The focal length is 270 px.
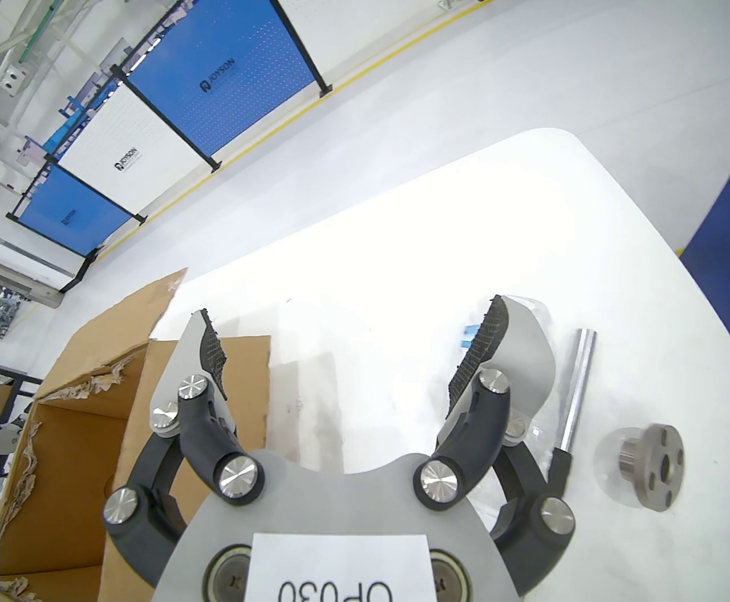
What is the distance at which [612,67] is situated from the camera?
42.55 inches

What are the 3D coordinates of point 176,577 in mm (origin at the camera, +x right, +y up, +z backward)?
(-31, -52, -46)

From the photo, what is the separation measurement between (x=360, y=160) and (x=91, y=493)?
5.916ft

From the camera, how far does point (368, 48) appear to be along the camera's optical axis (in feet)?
6.97

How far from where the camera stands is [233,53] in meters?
2.03

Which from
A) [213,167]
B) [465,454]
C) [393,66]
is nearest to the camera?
[465,454]

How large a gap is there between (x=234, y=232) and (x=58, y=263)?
3.17 metres

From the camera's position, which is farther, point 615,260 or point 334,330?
point 334,330

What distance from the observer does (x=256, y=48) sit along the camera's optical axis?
202.0 centimetres

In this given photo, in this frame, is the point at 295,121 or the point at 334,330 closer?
the point at 334,330

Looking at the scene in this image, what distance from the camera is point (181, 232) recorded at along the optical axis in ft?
8.40

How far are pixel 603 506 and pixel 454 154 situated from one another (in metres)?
1.47

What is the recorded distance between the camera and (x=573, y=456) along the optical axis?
0.20 metres

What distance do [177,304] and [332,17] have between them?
2491 mm

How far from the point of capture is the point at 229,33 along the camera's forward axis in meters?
1.92

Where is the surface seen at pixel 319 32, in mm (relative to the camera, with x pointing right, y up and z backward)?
(-236, 2023, -2005)

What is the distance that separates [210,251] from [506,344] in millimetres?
2340

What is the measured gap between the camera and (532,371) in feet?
0.27

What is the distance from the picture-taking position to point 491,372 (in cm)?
7.9

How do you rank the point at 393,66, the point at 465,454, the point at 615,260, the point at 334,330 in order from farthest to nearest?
the point at 393,66 > the point at 334,330 > the point at 615,260 > the point at 465,454

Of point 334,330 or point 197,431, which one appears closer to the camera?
point 197,431

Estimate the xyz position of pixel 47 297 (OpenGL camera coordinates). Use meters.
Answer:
(-4.006, -0.034, -3.448)

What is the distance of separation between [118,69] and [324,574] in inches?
127.45
